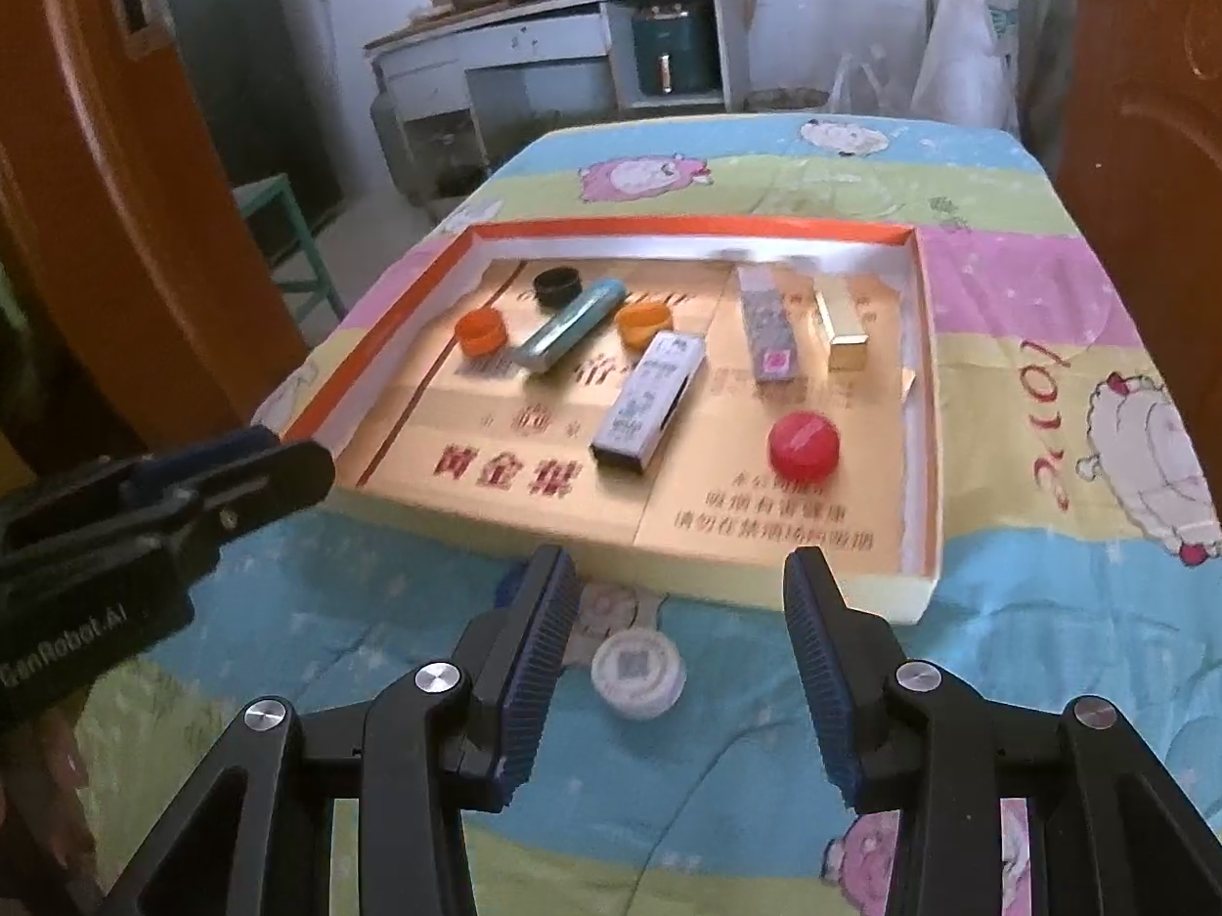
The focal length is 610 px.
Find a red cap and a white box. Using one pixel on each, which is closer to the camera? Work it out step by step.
Red cap: at (802, 443), depth ≈ 24.1 cm
White box: at (647, 404), depth ≈ 26.8 cm
Comparison: 24.1 < 26.8
Closer to the camera: red cap
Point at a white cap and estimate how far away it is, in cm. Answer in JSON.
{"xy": [639, 674], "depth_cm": 18.2}
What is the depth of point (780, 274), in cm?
35.3
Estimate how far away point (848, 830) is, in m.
0.145
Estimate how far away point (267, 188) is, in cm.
123.1
